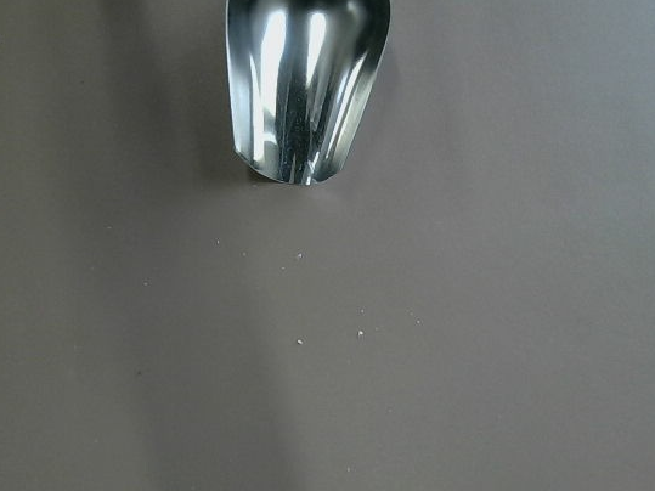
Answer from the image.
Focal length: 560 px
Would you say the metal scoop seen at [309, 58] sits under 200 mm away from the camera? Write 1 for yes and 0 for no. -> 0
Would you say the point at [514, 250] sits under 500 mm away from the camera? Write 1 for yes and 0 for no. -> 1
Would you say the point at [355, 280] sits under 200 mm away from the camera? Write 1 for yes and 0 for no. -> 0
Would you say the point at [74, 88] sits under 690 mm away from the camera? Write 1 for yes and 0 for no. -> 1
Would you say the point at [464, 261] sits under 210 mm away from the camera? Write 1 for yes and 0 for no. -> 0
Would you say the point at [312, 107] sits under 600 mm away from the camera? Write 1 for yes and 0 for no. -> 1
